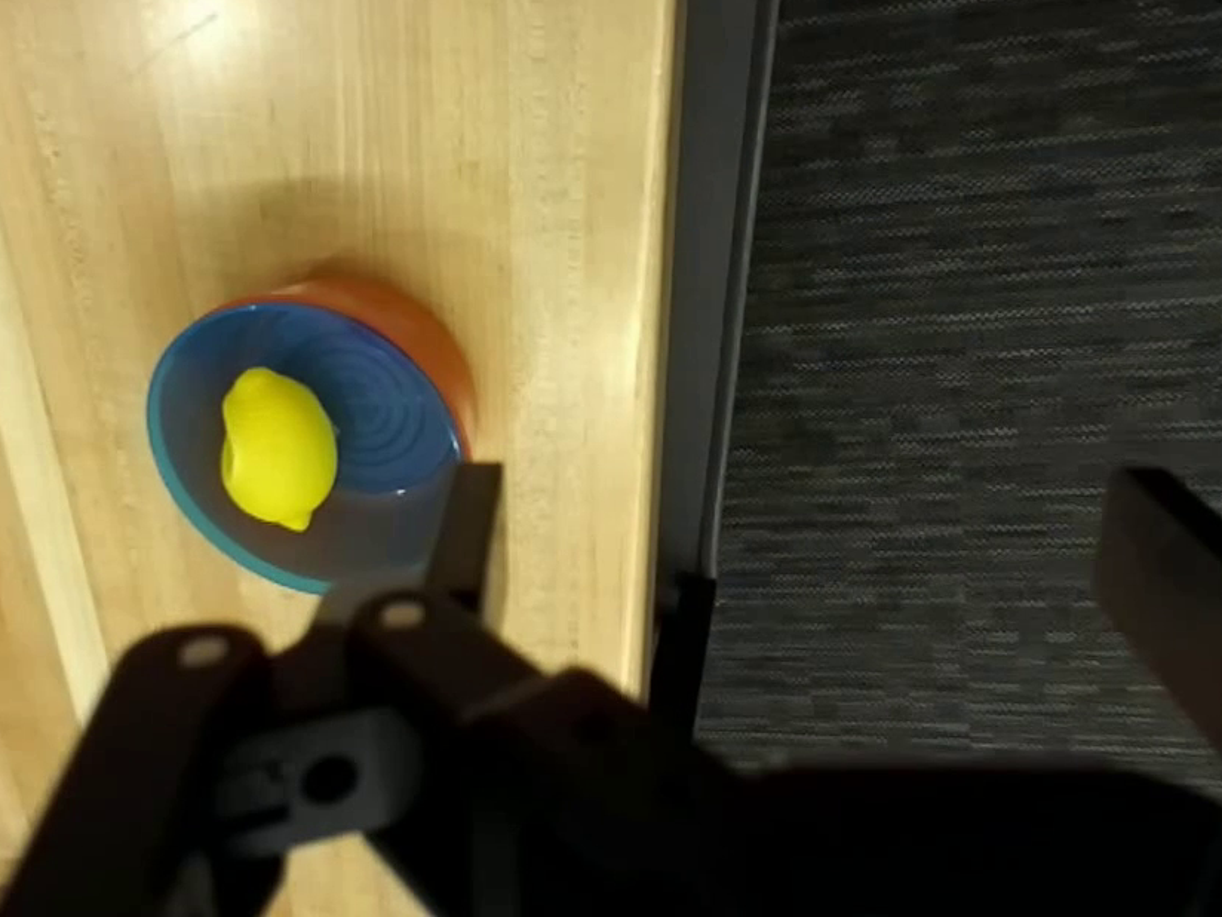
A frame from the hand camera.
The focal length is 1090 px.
In a per-half count of items, which half's total, left or right, does the yellow lemon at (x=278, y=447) not add to? right
If the two vertical halves of the frame changed places, would the yellow lemon be found to the right of the centre line? yes
